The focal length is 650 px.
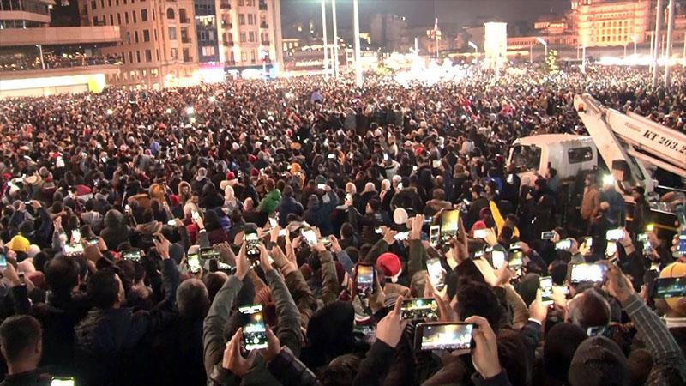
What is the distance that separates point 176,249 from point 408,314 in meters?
3.84

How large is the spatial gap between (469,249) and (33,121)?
2611 centimetres

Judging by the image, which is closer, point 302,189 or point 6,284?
point 6,284

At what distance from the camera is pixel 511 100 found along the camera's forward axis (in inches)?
1051

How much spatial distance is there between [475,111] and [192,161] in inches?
505

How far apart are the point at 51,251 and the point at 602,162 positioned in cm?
1064

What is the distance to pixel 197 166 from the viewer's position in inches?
555

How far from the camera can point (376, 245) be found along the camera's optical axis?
21.2ft

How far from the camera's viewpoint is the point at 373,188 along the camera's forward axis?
418 inches

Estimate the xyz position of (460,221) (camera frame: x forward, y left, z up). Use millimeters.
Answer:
(6184, -1113, -273)

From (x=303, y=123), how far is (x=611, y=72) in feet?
124

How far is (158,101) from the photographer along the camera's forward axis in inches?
1395

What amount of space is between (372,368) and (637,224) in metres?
6.86

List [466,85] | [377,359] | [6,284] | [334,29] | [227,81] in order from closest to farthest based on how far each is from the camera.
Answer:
[377,359] → [6,284] → [466,85] → [334,29] → [227,81]

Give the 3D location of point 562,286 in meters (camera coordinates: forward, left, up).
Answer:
(5.32, -1.79, -0.77)

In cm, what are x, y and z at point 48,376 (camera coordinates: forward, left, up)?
(352, 159, -99)

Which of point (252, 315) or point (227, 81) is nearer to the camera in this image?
point (252, 315)

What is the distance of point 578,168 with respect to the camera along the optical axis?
42.0ft

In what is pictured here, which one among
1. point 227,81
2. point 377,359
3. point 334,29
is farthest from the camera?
point 227,81

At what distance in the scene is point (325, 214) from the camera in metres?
9.91

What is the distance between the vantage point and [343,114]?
22734 mm

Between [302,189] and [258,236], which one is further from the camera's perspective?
[302,189]

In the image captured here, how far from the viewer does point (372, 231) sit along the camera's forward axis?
8367 millimetres
